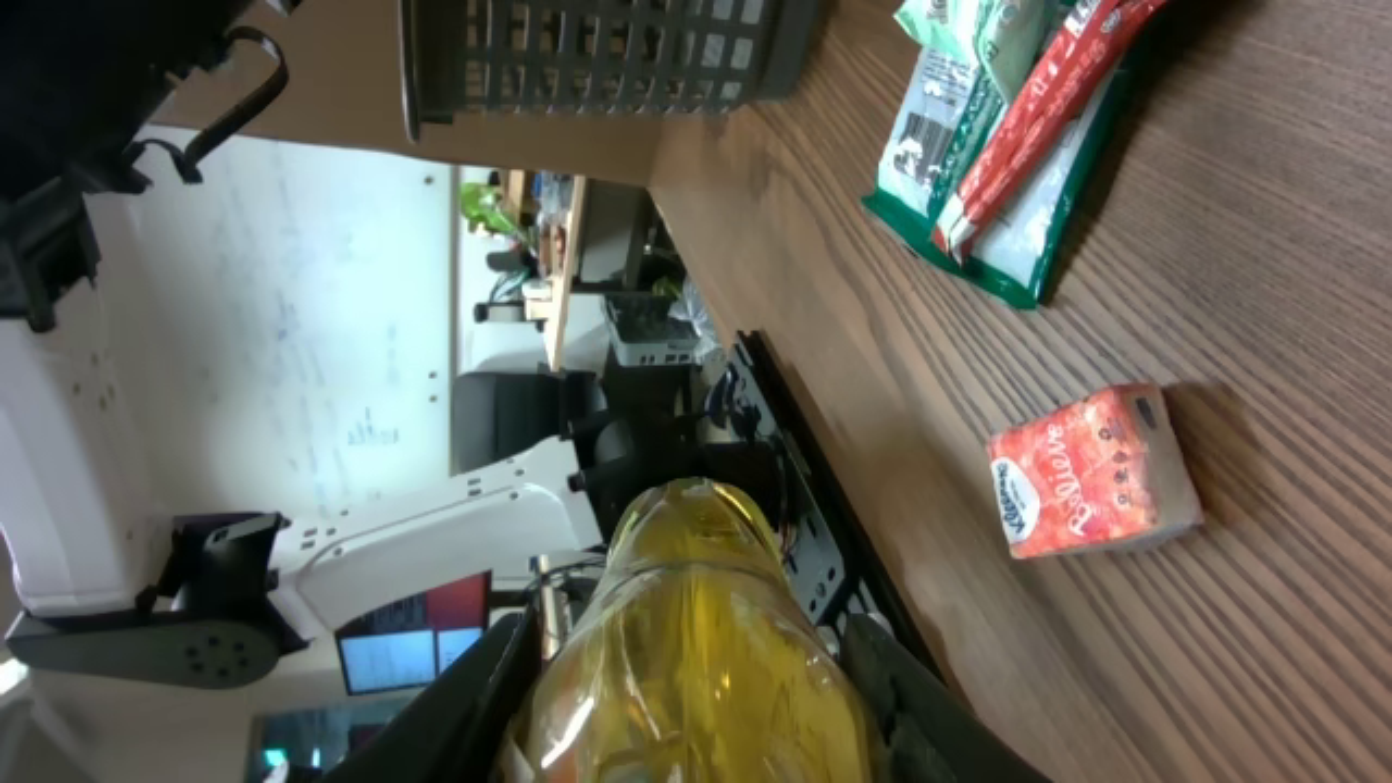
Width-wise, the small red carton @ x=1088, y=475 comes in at 7.2 cm.
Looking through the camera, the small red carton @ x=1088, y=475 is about 26.1 cm away.
